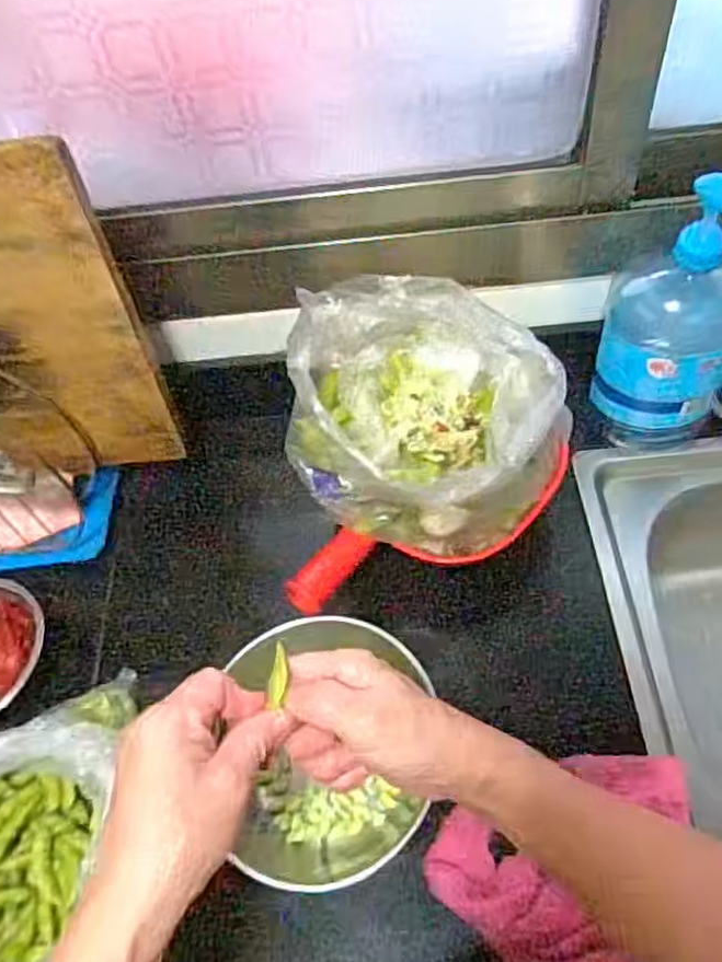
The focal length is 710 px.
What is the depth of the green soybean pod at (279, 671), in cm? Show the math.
Edges: (284, 645), (270, 709)
True size ≈ 3.7 cm
Size in pixels = √((284 - 270)² + (709 - 645)²) = 66 px
Distance = focal length × true size / size in pixels = 710 × 3.7 / 66 = 39.8 cm
